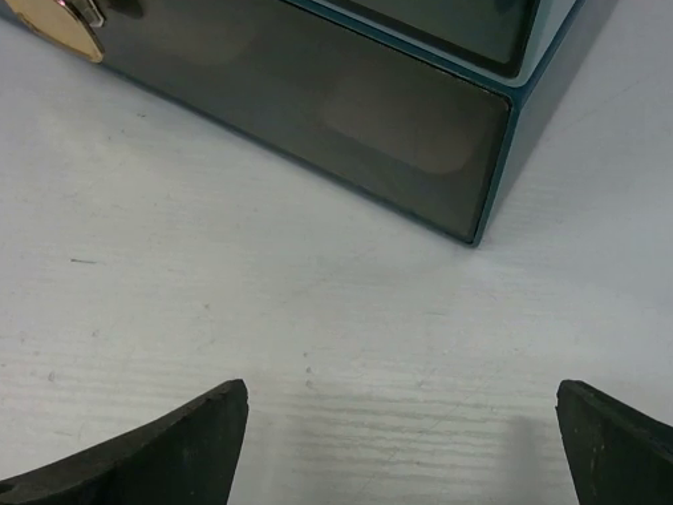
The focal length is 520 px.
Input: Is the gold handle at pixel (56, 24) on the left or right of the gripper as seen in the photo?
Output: My answer: left.
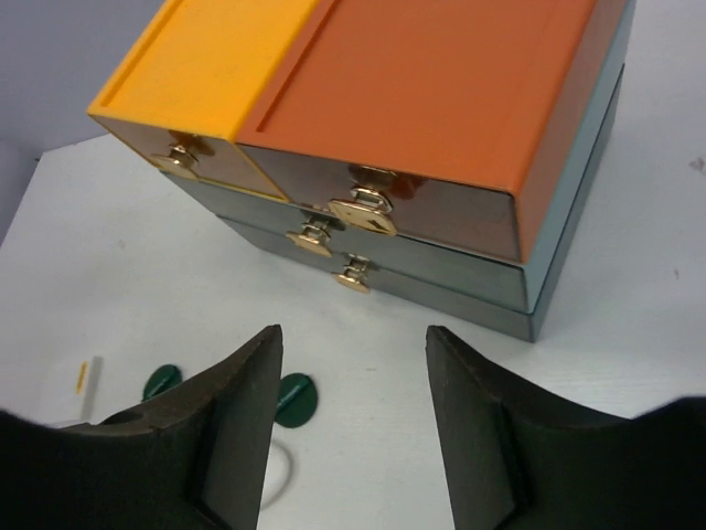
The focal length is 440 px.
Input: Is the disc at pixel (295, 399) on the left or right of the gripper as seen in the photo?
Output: My answer: left.
